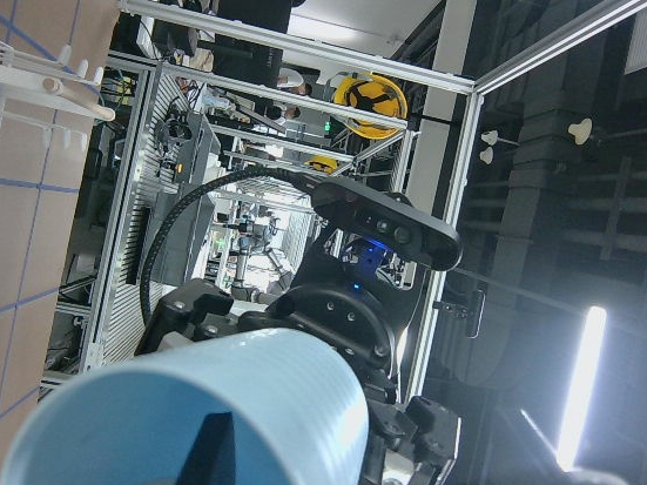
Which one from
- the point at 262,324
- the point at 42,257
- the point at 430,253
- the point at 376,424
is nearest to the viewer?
the point at 376,424

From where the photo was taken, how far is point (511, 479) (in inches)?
4.46

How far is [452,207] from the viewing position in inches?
52.82

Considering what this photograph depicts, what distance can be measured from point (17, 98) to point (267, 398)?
91.9 cm

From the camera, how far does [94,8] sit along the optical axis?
113.3 centimetres

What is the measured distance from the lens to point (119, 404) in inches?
6.29

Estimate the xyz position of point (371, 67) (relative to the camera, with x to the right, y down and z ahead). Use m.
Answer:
(0.116, -0.421, 1.301)

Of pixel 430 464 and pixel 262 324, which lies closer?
pixel 430 464

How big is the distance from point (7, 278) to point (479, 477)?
1.091m

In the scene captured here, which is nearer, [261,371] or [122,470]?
[261,371]

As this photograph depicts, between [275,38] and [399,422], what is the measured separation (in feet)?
3.905

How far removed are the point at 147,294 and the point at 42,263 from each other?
38.60 inches

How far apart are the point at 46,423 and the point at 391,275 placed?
19.7cm

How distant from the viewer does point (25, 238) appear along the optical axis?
105.2 centimetres

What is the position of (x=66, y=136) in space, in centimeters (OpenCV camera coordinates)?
(-53.9, -22.2, 113.4)

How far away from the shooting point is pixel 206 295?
0.249 metres

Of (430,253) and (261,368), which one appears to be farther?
(430,253)

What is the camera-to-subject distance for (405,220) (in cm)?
28.6

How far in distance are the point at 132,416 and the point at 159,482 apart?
0.027 m

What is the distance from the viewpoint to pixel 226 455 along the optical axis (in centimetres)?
12.2

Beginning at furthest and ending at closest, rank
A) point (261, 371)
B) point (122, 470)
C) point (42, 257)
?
point (42, 257), point (122, 470), point (261, 371)

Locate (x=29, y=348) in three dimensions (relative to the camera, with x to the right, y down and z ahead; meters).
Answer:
(-0.646, 0.233, 1.196)

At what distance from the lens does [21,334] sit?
1134 mm
